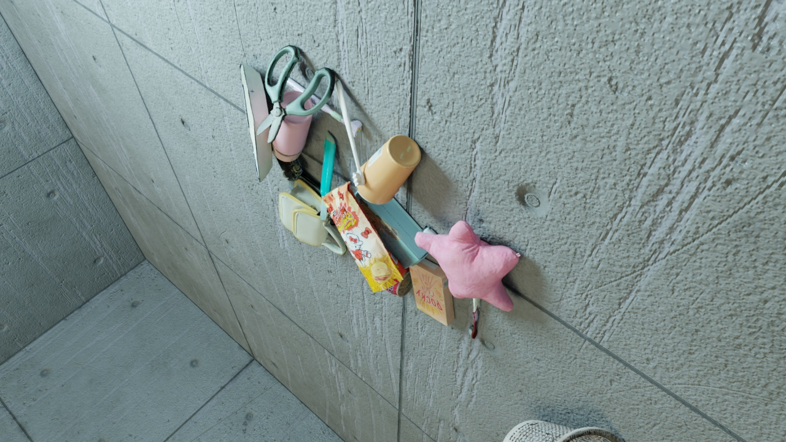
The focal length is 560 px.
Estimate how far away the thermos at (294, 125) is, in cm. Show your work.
Edge pixels: (300, 92), (284, 161)
Actual span across the view ≈ 13.4 cm
Span in pixels = √((300 − 284)² + (161 − 92)²) = 71 px
Distance from the camera = focal length × actual span ÷ span in pixels = 560 × 13.4 ÷ 71 = 105.7 cm
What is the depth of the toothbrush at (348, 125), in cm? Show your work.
Edge pixels: (336, 79), (360, 185)
Actual span across the view ≈ 17.9 cm
Span in pixels = √((360 − 336)² + (185 − 79)²) = 109 px
Distance from the camera = focal length × actual span ÷ span in pixels = 560 × 17.9 ÷ 109 = 92.0 cm
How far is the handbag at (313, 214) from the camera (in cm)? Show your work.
Edge pixels: (299, 179), (338, 254)
Actual span across the view ≈ 18.7 cm
Span in pixels = √((338 − 299)² + (254 − 179)²) = 85 px
Distance from the camera = focal length × actual span ÷ span in pixels = 560 × 18.7 ÷ 85 = 123.2 cm
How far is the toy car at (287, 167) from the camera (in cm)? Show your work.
Edge pixels: (274, 148), (289, 181)
Actual span across the view ≈ 7.6 cm
Span in pixels = √((289 − 274)² + (181 − 148)²) = 36 px
Distance from the camera = focal length × actual span ÷ span in pixels = 560 × 7.6 ÷ 36 = 118.2 cm
